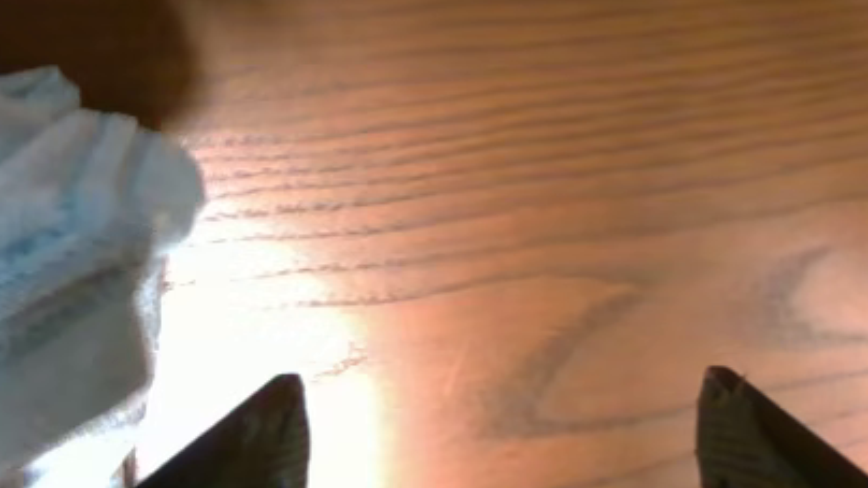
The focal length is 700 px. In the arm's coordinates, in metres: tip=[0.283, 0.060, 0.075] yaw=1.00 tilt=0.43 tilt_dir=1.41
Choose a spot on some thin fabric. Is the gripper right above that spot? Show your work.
Thin fabric: at (5, 201)
Where the gripper would land: (362, 227)
Offset right in the picture ≈ -0.063 m
Offset up in the picture ≈ 0.025 m
Picture right, in the arm's axes = (cos(yaw), sin(yaw)) = (cos(1.00), sin(1.00)) = (0.540, 0.841)
Picture up, in the arm's axes = (-sin(yaw), cos(yaw)) = (-0.841, 0.540)
Move = offset right * picture right + offset up * picture up = -0.063 * (0.540, 0.841) + 0.025 * (-0.841, 0.540) = (-0.055, -0.039) m
New position = tip + move = (0.283, 0.060) + (-0.055, -0.039) = (0.228, 0.021) m
Distance to move = sqrt((-0.055)^2 + (-0.039)^2) = 0.067 m
Lined up (within 0.02 m)? 0.067 >= 0.02, so no
